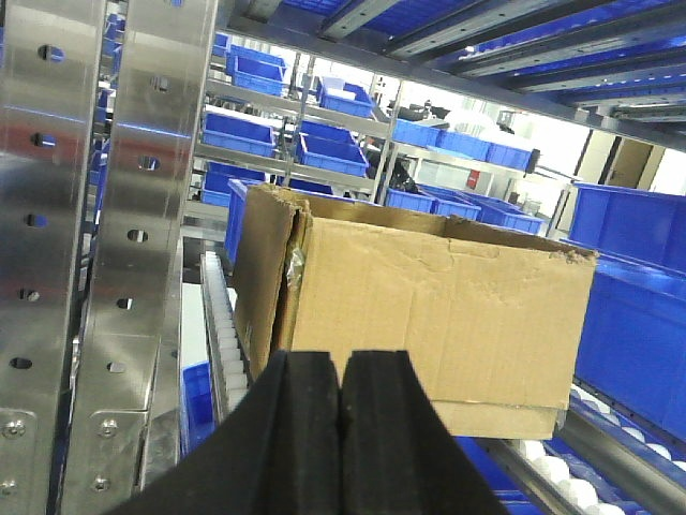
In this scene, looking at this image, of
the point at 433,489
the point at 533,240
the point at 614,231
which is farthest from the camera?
the point at 614,231

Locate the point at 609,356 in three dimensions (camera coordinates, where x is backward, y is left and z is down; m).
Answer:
(-0.782, -0.409, 0.181)

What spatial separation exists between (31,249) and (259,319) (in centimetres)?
23.1

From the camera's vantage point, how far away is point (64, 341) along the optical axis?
12.86 inches

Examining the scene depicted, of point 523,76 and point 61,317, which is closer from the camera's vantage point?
point 61,317

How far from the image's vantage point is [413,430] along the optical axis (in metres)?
0.09

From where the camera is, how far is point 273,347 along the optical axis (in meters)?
0.45

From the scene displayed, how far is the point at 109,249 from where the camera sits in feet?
1.07

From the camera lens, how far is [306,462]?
8.0cm

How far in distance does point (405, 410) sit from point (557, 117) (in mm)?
1109

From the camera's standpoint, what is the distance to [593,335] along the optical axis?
807 mm

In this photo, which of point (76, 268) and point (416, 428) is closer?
point (416, 428)

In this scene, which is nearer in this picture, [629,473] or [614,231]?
[629,473]

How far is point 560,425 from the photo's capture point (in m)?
0.54

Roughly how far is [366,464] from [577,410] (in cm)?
59.6

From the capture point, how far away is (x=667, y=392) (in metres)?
0.69

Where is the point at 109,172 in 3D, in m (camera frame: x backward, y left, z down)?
(-0.311, 0.129, -0.036)

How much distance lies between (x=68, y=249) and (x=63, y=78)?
0.10 meters

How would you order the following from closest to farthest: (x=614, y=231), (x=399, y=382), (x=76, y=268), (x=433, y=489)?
(x=433, y=489)
(x=399, y=382)
(x=76, y=268)
(x=614, y=231)

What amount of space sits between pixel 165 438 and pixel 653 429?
633 mm

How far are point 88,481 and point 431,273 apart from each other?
0.31 meters

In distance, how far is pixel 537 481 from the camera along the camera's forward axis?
1.614 ft

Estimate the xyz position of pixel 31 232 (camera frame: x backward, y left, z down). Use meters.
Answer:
(-0.296, 0.166, -0.001)
